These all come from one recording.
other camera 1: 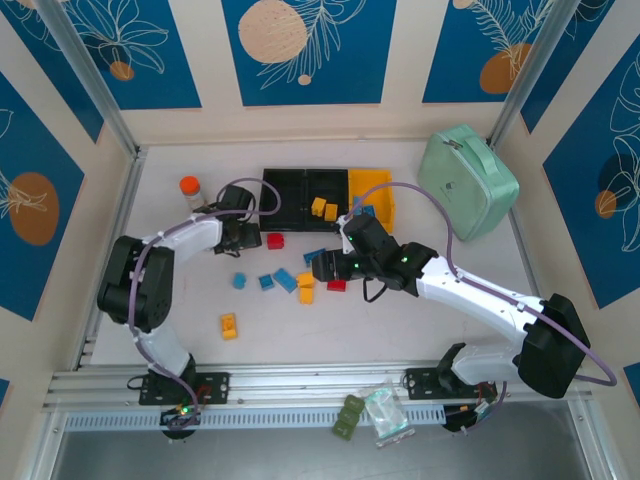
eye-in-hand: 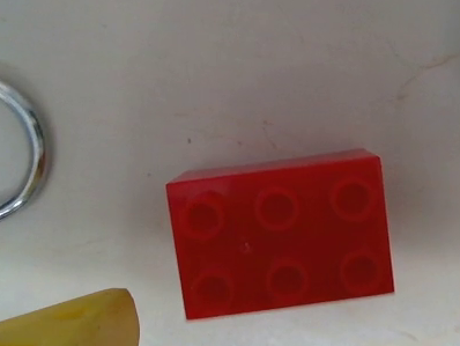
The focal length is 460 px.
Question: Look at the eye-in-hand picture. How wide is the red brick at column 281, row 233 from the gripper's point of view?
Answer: 0.031 meters

